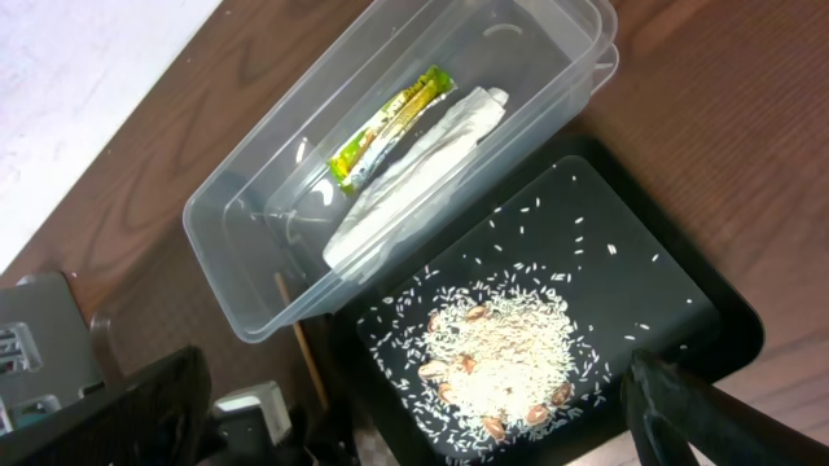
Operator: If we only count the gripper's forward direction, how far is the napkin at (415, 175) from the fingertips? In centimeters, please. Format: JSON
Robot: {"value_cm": 25.9}
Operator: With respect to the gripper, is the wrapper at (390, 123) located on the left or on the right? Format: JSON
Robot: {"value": "left"}
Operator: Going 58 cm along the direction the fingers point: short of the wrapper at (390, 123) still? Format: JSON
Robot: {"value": false}
